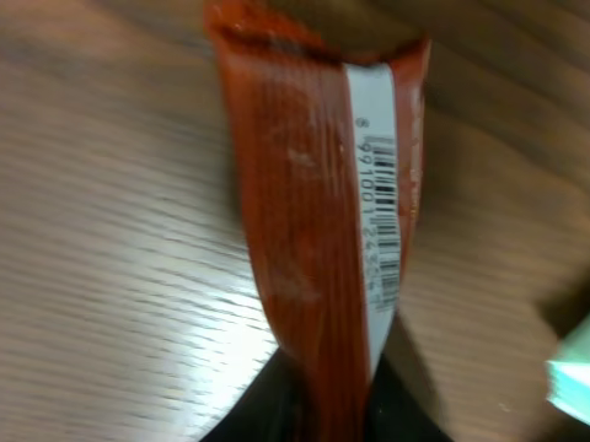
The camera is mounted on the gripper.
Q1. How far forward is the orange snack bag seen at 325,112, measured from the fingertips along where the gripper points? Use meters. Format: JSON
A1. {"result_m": 0.007}

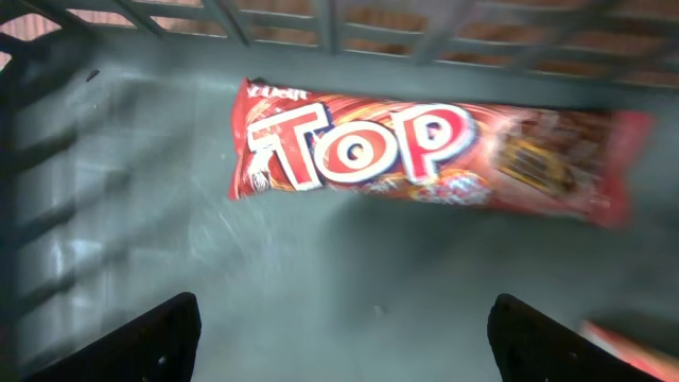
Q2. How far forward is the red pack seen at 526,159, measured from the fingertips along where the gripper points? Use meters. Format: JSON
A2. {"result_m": 0.064}

